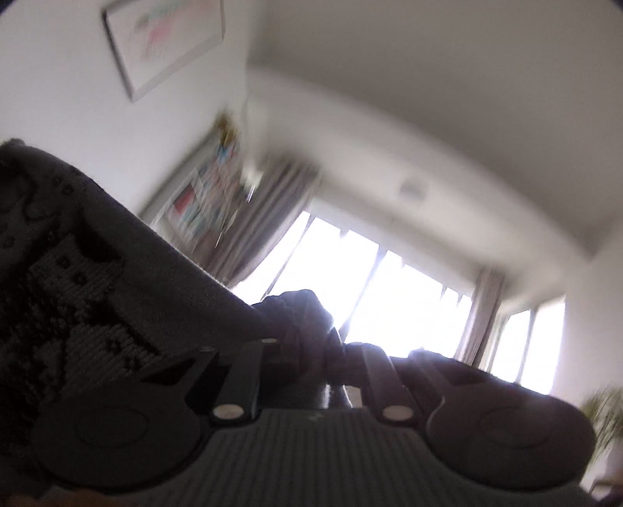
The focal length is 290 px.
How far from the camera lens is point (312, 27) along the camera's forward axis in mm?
1377

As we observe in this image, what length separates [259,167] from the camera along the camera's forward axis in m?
2.81

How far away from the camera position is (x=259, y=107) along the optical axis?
7.163 ft

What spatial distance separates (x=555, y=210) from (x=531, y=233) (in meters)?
0.27

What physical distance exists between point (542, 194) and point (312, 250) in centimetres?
209.4

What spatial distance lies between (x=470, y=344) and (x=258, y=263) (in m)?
2.09

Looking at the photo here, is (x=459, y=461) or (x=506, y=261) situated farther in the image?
(x=506, y=261)

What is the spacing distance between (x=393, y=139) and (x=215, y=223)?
1.54 metres

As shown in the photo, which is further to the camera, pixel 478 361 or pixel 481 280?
pixel 481 280

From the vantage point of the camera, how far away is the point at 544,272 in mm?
2045

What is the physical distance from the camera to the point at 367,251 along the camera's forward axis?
2841mm

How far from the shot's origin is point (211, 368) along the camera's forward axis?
0.08m

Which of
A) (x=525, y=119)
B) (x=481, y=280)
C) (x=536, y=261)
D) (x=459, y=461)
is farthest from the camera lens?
(x=481, y=280)

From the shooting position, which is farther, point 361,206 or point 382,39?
point 361,206

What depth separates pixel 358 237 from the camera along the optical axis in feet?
9.47

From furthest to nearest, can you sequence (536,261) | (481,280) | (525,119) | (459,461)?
(481,280)
(536,261)
(525,119)
(459,461)

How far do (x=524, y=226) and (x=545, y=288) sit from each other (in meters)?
0.85

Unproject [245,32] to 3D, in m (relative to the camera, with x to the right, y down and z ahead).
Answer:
(-0.432, -1.467, 1.420)

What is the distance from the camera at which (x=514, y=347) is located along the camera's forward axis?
7.100ft

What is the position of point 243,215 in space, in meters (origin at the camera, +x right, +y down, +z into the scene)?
(-0.640, -0.407, 2.624)

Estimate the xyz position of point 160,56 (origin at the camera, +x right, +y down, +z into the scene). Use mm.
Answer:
(-720, -958, 980)

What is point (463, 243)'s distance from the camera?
259.1 cm

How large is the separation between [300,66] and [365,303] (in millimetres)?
2083
